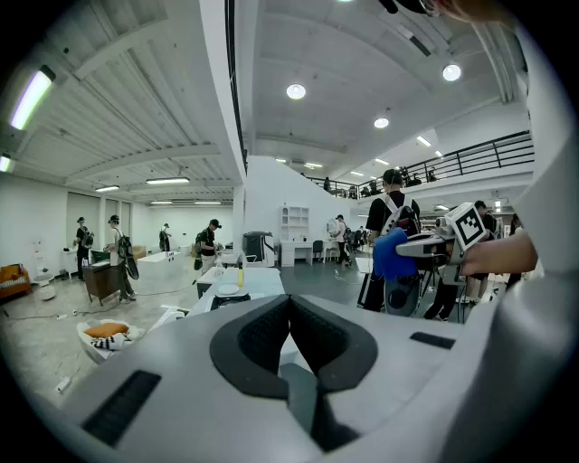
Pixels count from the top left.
Depth check: is the spot at <250, 239> in front of the spot at <220, 186> from the camera's point of view?
Options: No | Yes
Yes
From where this photo was taken, how far away is the spot at <185, 278>?
Options: 3.33 m | 1.00 m | 1.83 m | 6.08 m
3.33 m
What is the depth value of the spot at <256, 260>?
Options: 3.06 m | 2.11 m
3.06 m
How far into the scene is the spot at <197, 208>, counting from the camera?
Options: 2.58 m | 5.49 m | 11.67 m
5.49 m
Check if the spot at <193, 229> is closer to camera than the spot at <297, 104>.
Options: No | Yes
No
how far apart the spot at <256, 260> and the spot at <297, 104>
Options: 58.72 m | 26.77 m | 5.56 m | 12.20 m
5.56 m
